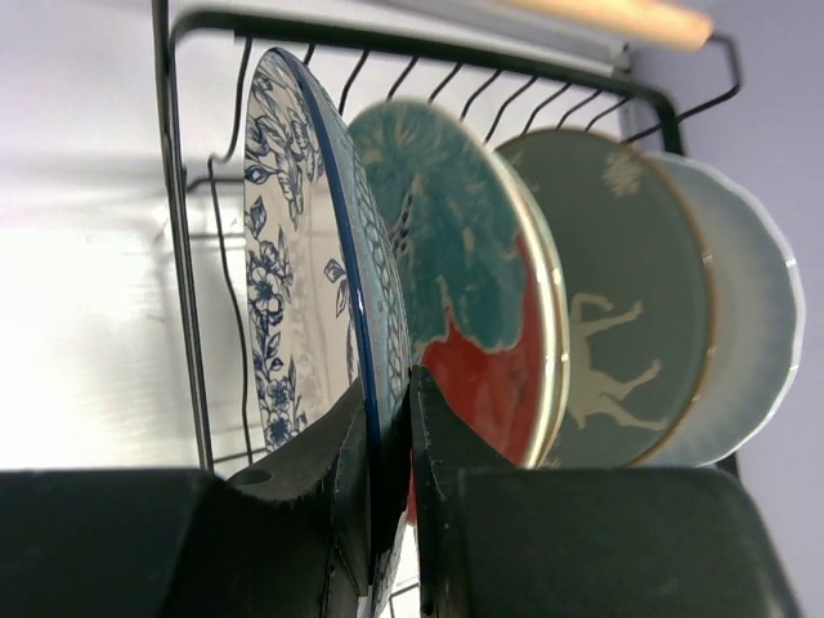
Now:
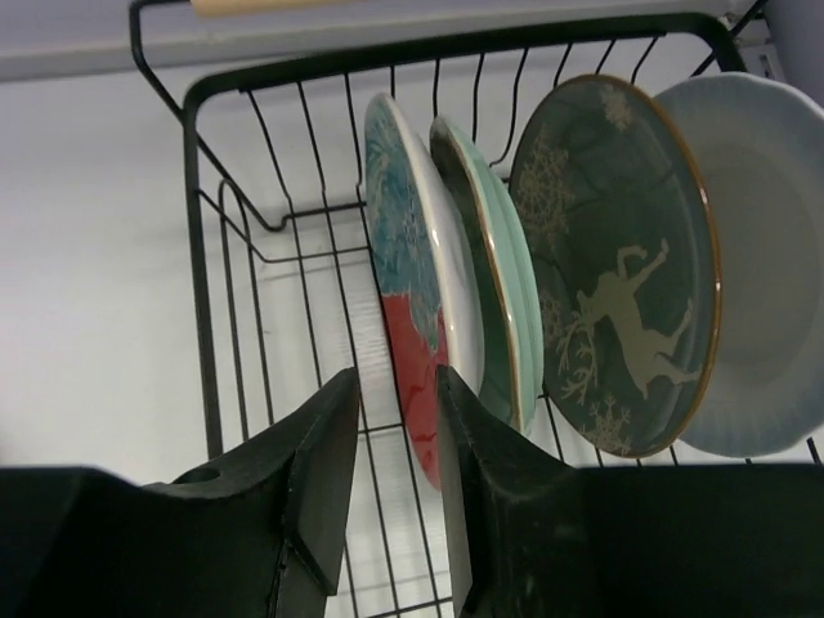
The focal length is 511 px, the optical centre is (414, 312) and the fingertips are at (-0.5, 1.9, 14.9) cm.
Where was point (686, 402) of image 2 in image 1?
[639, 444]
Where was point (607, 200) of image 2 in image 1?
[571, 245]
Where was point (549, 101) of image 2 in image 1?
[537, 137]
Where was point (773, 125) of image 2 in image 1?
[726, 221]
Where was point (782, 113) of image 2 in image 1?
[737, 215]
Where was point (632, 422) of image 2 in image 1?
[562, 447]
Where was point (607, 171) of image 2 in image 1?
[580, 220]
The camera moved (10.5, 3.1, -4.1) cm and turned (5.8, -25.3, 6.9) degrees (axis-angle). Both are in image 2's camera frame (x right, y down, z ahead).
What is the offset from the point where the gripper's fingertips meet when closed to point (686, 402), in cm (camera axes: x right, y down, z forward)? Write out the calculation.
Match in image 1: (639, 444)
Lens distortion: small
Corrected for the turn = (639, 444) rotated by (-5.8, 25.3, -6.9) degrees = (1051, 511)
Disparity in x = 1051 - 686 = 365 px
Pixels from centre = 1051 - 414 = 637 px
Depth = (focal length * move right - pixels from centre * move ahead) / disparity = (511 * 10.5 - 637 * (-4.1)) / 365 = (5365.5 - (-2611.7)) / 365 = 7977.2 / 365 = 21.9 cm
Right of the camera = (x - centre x) * depth / focal length = (686 - 414) * 21.9 / 511 = 11.7 cm
Down from the camera = (y - centre y) * depth / focal length = (402 - 312) * 21.9 / 511 = 3.9 cm
Offset = (right, down, depth) - fingertips = (11.7, 3.9, 21.9) - (-0.5, 1.9, 14.9) = (12.2, 2.0, 7.0) cm
Between the fingers? no
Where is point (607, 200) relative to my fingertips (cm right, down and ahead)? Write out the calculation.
Match in image 1: (571, 245)
Lens distortion: small
Corrected for the turn = (571, 245) rotated by (-5.8, 25.3, -6.9) degrees = (865, 247)
Disparity in x = 865 - 607 = 258 px
Pixels from centre = 865 - 414 = 451 px
Depth = (focal length * move right - pixels from centre * move ahead) / disparity = (511 * 10.5 - 451 * (-4.1)) / 258 = (5365.5 - (-1849.1)) / 258 = 7214.6 / 258 = 28.0 cm
Right of the camera = (x - centre x) * depth / focal length = (607 - 414) * 28.0 / 511 = 10.6 cm
Down from the camera = (y - centre y) * depth / focal length = (200 - 312) * 28.0 / 511 = -6.1 cm
Offset = (right, down, depth) - fingertips = (10.6, -6.1, 28.0) - (-0.5, 1.9, 14.9) = (11.1, -8.0, 13.1) cm
Between the fingers? no
